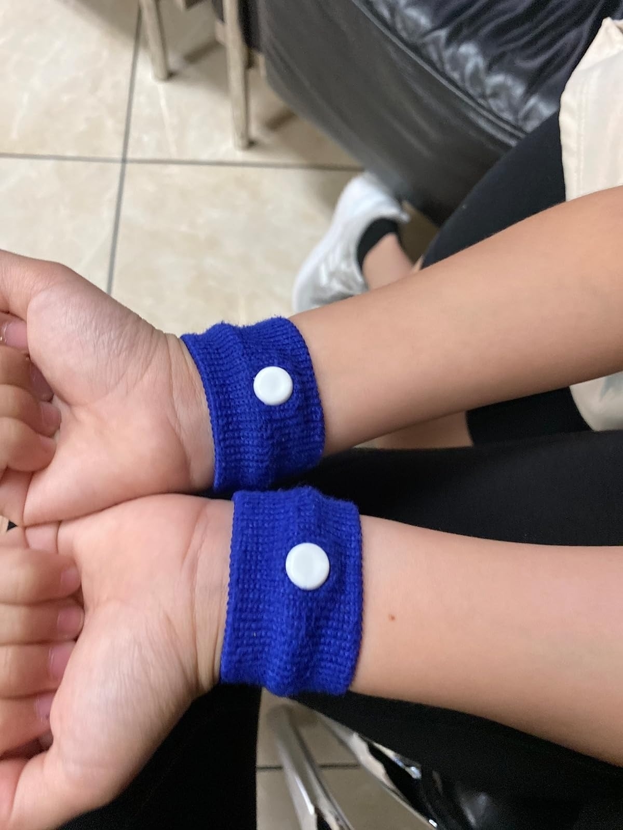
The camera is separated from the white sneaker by 82.7 centimeters.
